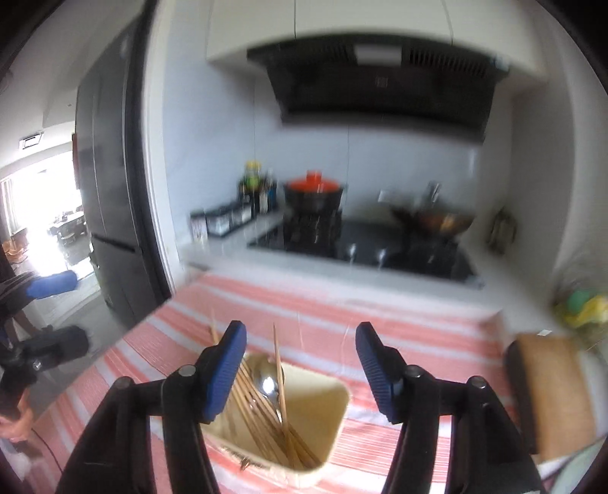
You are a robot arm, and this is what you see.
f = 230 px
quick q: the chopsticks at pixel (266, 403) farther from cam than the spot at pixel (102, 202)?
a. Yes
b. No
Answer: b.
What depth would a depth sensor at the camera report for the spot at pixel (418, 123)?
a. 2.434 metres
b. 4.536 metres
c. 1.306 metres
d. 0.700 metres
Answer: d.
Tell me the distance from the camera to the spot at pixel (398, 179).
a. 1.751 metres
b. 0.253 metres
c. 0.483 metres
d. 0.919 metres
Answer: d.
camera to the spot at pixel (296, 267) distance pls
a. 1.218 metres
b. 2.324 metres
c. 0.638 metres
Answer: c.
